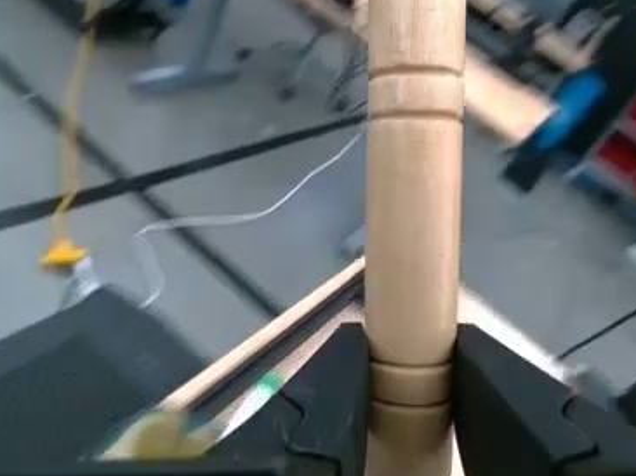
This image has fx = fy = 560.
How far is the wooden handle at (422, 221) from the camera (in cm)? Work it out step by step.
Real size ≈ 1.5 cm
Opposite edges: (368, 221), (460, 222)
Apparent size = √((460 - 368)² + (222 - 221)²) = 92 px
Depth = focal length × real size / apparent size = 560 × 1.5 / 92 = 9.1 cm
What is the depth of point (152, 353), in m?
0.71
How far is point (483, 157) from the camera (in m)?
3.79
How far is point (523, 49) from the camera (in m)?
2.44
